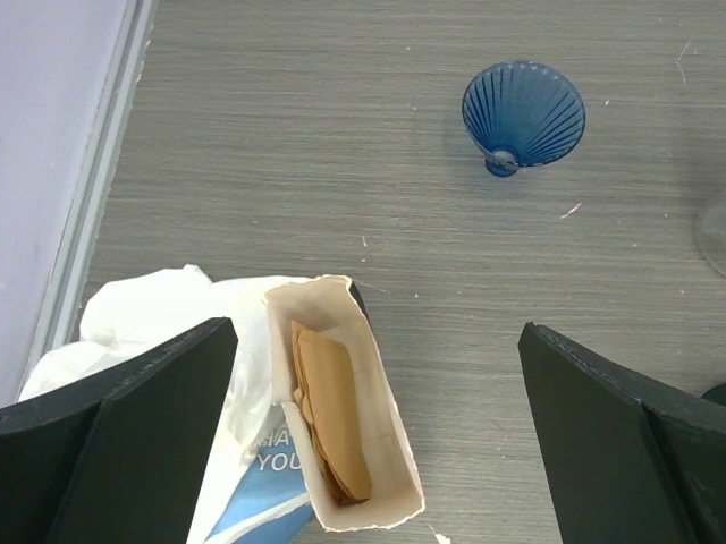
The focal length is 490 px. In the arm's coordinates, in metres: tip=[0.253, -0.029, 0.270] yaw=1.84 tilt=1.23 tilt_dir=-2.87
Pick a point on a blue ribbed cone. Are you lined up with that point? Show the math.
Blue ribbed cone: pixel (524, 110)
Where the gripper would land, going straight down: (381, 388)
Error right in the image ≈ 0.121 m
Error up in the image ≈ 0.238 m
Image right, in the arm's axes = (cos(yaw), sin(yaw)) = (cos(1.84), sin(1.84)) = (-0.266, 0.964)
Image up, in the arm's axes = (-sin(yaw), cos(yaw)) = (-0.964, -0.266)
Move = error right * image right + error up * image up = 0.121 * (-0.266, 0.964) + 0.238 * (-0.964, -0.266) = (-0.262, 0.053) m
Goal = tip + move = (0.253, -0.029) + (-0.262, 0.053) = (-0.009, 0.024) m
Length of the move = sqrt((-0.262)^2 + 0.053^2) = 0.267 m
Lined up (within 0.02 m)? 0.267 >= 0.02, so no
